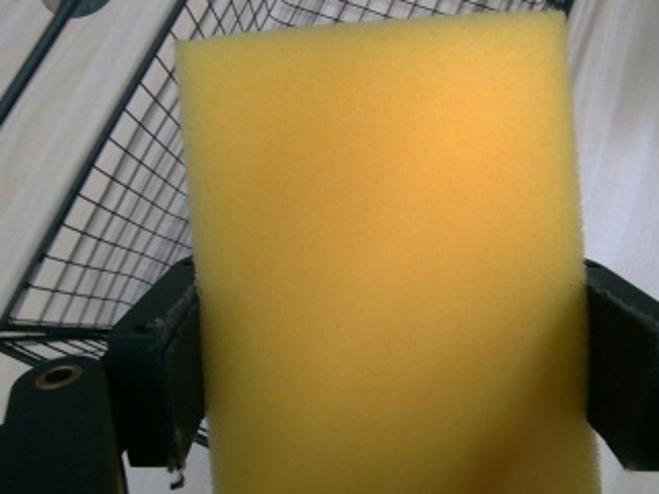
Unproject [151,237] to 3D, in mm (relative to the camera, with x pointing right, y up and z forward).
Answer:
(-95, 5, 241)

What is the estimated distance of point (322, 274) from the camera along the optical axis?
0.072 metres

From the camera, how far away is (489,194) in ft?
0.232

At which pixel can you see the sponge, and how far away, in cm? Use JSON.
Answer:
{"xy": [386, 248], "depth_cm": 7.1}

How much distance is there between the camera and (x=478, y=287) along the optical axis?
0.072m

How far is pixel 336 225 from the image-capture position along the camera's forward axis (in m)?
0.071

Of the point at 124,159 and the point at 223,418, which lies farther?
the point at 124,159

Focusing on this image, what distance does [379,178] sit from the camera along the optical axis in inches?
2.76

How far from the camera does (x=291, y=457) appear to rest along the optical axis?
77 millimetres

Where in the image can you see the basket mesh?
[101,237]

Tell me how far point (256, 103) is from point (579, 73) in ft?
0.813

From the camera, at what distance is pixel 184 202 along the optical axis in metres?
0.245

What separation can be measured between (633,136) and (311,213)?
24.5 cm

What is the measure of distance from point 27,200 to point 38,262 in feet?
0.365

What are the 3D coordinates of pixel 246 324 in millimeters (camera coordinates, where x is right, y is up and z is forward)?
(-14, -13, 76)

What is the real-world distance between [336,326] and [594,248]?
208mm

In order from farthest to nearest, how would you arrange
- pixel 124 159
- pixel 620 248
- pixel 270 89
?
pixel 124 159, pixel 620 248, pixel 270 89

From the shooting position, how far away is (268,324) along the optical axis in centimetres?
7.5

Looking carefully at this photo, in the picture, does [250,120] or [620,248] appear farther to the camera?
[620,248]
